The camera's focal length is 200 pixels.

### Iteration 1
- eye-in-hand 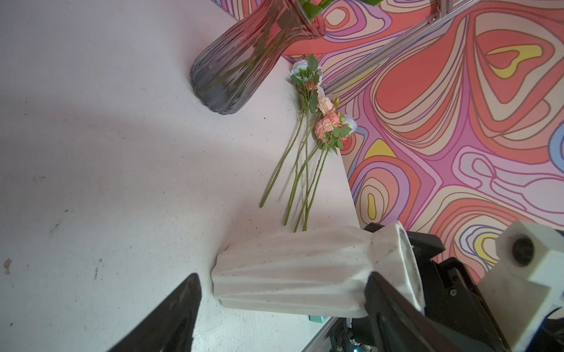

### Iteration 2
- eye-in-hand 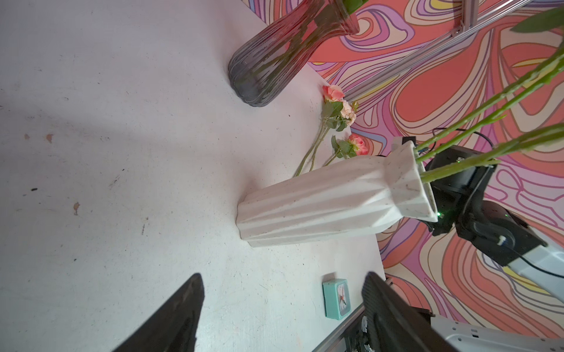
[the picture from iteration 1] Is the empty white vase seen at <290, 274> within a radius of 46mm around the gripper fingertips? No
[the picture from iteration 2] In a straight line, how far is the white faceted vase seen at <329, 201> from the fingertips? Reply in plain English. 121mm in a straight line.
